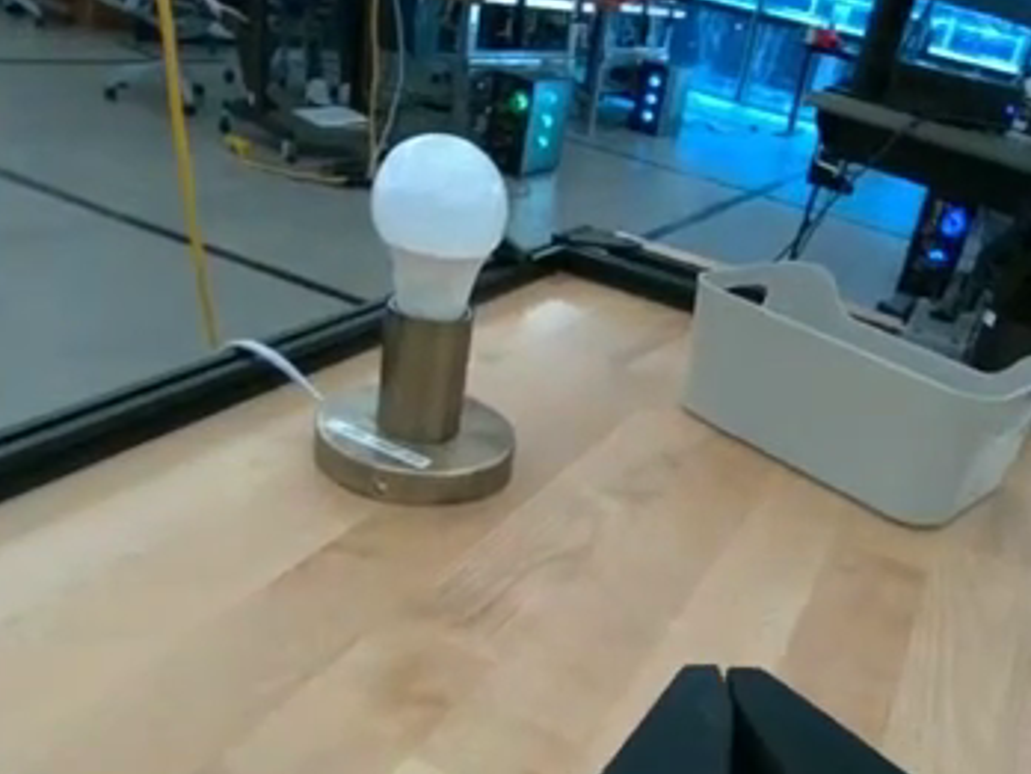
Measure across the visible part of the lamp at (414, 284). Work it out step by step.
Real size ≈ 15.8 cm
Edges: (414, 137), (414, 502)
Apparent size = 502 − 137 = 365 px
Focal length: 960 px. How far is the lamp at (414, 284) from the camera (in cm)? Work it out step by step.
Depth = focal length × real size / apparent size = 960 × 15.8 / 365 = 41.6 cm
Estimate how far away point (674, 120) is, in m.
5.092
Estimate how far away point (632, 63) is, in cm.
503.1
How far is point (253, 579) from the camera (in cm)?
37.4
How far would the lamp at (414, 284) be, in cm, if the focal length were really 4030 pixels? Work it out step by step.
Depth = focal length × real size / apparent size = 4030 × 15.8 / 365 = 174.4 cm
